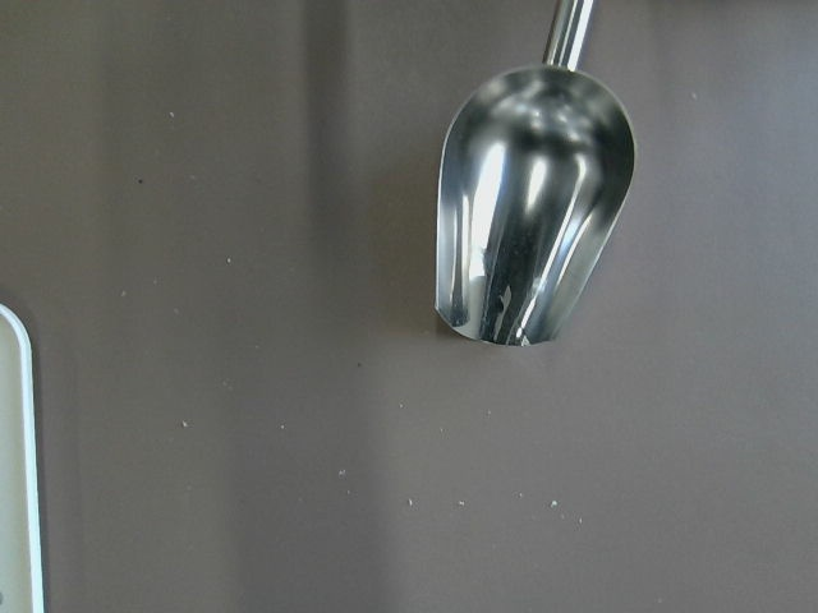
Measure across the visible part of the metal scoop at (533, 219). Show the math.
Real span ≈ 14.2 cm
Edges: (529, 344), (540, 65)
Apparent span = sqrt((540 - 529)^2 + (344 - 65)^2) = 279 px
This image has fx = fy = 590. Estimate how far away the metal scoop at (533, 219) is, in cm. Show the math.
Depth = focal length * real span / apparent span = 590 * 14.2 / 279 = 30.0 cm
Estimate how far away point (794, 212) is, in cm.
33.0
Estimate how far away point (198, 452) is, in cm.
34.2
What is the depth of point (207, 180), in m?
0.344
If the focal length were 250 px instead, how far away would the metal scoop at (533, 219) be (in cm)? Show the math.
Depth = focal length * real span / apparent span = 250 * 14.2 / 279 = 12.7 cm
